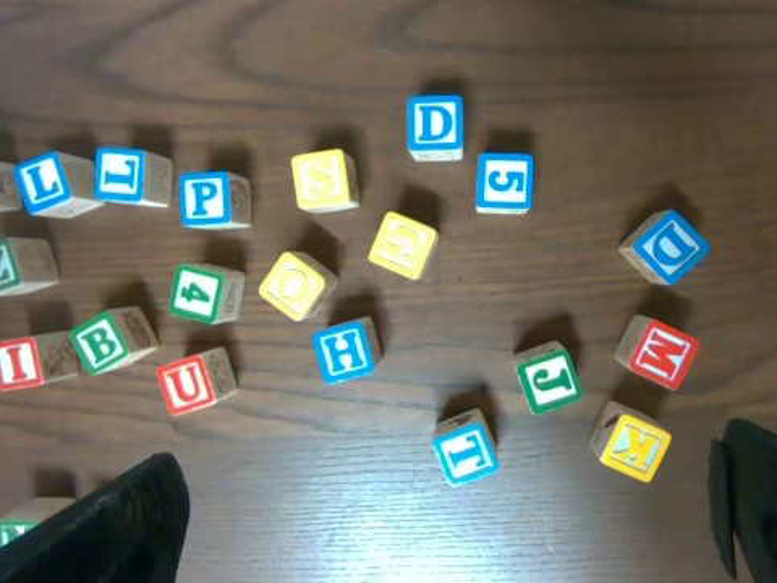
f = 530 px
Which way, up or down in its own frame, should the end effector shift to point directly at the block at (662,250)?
Down.
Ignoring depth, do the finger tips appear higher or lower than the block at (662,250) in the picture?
Lower.
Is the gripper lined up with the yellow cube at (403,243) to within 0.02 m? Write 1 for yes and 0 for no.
0
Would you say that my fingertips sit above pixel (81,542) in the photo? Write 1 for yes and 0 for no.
1.
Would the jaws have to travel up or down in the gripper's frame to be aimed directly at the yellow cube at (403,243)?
Down.
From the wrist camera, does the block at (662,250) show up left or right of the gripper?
Right.
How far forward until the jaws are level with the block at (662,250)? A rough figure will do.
0.19 m.
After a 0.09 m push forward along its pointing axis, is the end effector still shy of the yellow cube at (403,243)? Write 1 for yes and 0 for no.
1
